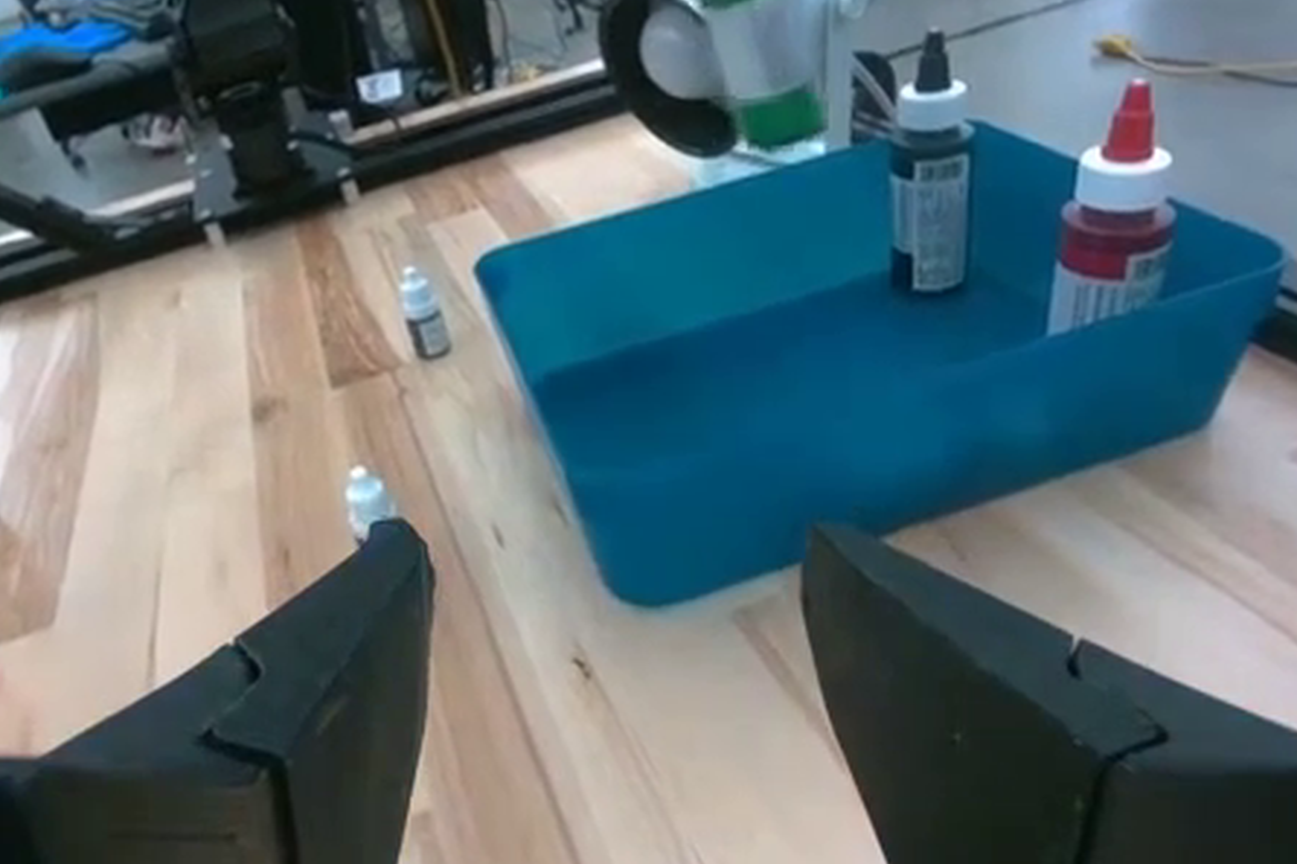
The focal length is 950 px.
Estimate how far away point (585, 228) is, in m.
0.436
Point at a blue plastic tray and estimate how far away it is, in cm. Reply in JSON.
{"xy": [731, 452], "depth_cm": 28.6}
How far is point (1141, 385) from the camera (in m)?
0.317
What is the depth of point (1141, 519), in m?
0.315
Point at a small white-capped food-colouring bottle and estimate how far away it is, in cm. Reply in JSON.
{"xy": [426, 321], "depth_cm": 49.3}
